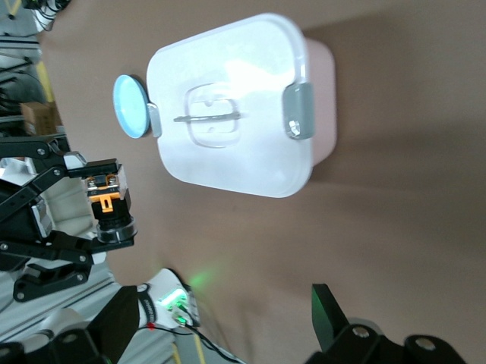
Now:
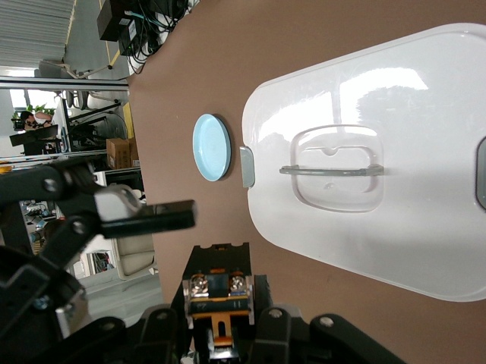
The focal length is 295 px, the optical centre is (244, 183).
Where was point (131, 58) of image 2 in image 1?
[37, 12]
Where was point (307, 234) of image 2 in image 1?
[202, 168]
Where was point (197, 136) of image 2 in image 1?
[118, 97]
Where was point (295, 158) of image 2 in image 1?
[188, 111]
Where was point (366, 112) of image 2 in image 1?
[227, 74]
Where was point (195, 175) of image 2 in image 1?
[121, 134]
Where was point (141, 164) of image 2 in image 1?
[66, 128]
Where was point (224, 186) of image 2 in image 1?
[147, 141]
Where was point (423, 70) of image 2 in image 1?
[253, 44]
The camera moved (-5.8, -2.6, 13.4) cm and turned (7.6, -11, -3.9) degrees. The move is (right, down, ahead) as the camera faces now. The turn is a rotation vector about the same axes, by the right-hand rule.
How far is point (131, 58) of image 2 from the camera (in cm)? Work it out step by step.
Match in image 1: (37, 12)
Lens distortion: small
Corrected for the turn = (37, 12) rotated by (-7.6, 11, 3.9) degrees = (130, 65)
Disparity in y = 65 - 58 = 7 px, too small to triangulate
Depth by eye ≈ 126.4 cm
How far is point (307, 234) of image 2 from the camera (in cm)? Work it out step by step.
Match in image 1: (202, 168)
Lens distortion: small
Corrected for the turn = (202, 168) rotated by (-7.6, 11, 3.9) degrees = (259, 206)
Disparity in x = 259 - 307 = -48 px
Pixels from centre = 259 - 244 = 15 px
Depth = (focal length * move right - pixels from centre * move ahead) / disparity = (295 * (-5.8) - 15 * 13.4) / (-48) = (-1711 - 201) / (-48) = -1912 / (-48) = 39.8 cm
